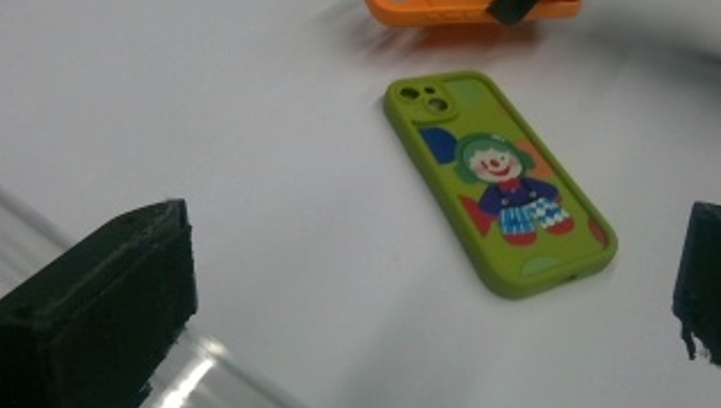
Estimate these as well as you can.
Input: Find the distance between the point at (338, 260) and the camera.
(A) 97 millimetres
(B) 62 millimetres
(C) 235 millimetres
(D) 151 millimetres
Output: C
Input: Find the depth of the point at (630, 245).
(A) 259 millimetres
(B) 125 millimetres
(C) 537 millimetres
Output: A
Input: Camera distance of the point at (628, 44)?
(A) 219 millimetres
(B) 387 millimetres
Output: B
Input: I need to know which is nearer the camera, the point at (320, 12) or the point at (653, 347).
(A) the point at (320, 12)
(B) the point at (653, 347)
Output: B
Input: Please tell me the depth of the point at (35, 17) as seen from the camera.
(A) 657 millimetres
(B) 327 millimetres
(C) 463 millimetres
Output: B
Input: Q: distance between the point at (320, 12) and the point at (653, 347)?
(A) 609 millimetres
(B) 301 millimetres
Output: B
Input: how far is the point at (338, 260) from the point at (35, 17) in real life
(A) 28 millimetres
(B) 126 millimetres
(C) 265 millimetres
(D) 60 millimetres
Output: C
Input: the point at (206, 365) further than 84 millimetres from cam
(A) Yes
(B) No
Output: A
